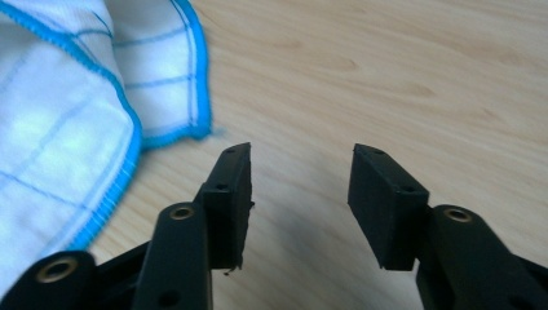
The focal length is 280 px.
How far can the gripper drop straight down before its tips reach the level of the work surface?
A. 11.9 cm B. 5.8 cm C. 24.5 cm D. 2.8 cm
D
